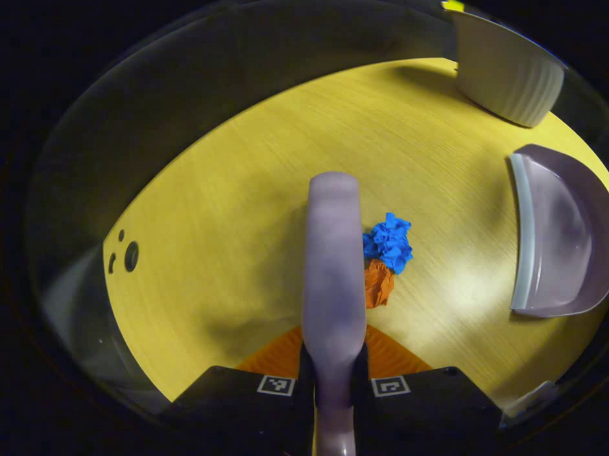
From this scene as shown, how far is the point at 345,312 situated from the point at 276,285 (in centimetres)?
9.0

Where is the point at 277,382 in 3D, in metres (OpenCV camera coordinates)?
(-0.015, 0.073, 0.064)

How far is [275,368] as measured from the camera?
8.2cm

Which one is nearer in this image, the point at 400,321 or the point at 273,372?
the point at 273,372

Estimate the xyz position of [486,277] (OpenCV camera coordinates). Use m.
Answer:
(0.167, 0.052, 0.131)

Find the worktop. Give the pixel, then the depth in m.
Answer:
[227,209], 0.222 m

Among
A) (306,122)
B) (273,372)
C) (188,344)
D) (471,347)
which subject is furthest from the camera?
(306,122)

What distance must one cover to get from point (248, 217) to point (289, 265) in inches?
2.92

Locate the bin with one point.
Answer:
(503, 76)

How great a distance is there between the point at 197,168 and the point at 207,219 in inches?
4.27

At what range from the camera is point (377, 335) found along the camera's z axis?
0.109 metres

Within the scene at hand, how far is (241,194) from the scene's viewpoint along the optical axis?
0.736ft

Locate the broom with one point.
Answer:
(333, 254)

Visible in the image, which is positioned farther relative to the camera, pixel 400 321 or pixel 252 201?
pixel 252 201

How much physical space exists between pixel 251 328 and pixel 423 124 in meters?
0.334

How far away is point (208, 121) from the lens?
271 mm

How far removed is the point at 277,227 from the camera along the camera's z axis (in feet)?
0.651

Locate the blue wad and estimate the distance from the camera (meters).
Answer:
(390, 241), 0.149 meters

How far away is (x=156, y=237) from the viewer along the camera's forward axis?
240 millimetres

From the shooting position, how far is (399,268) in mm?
150

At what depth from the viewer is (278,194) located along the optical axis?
0.212 m
